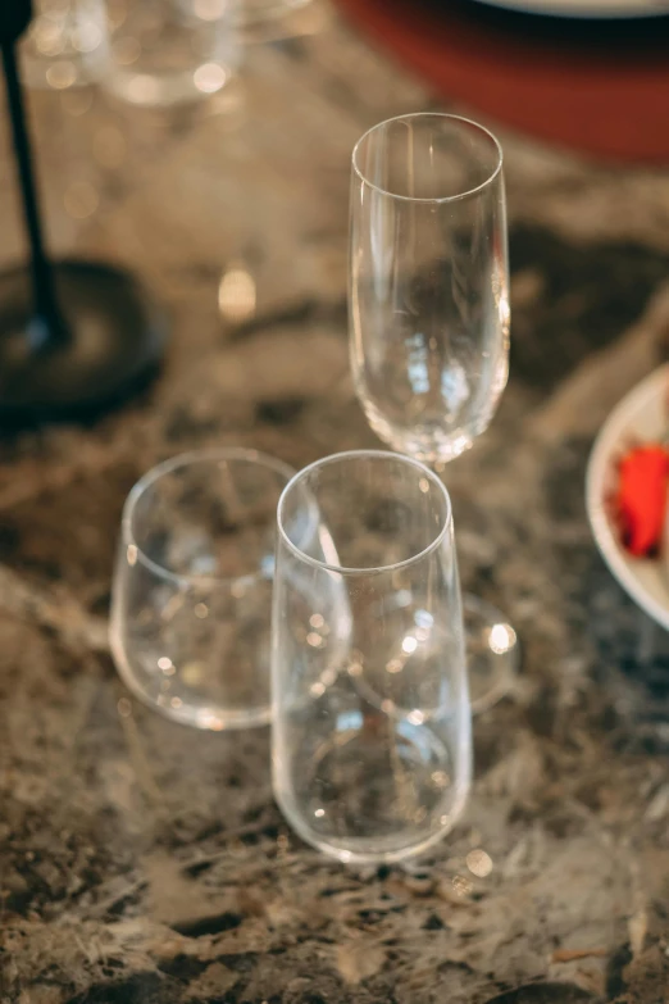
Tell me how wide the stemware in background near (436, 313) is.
about 5.3 cm
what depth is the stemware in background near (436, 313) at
about 65.4 cm
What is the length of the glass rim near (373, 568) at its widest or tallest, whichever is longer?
about 5.2 cm
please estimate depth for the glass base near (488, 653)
about 71.9 cm
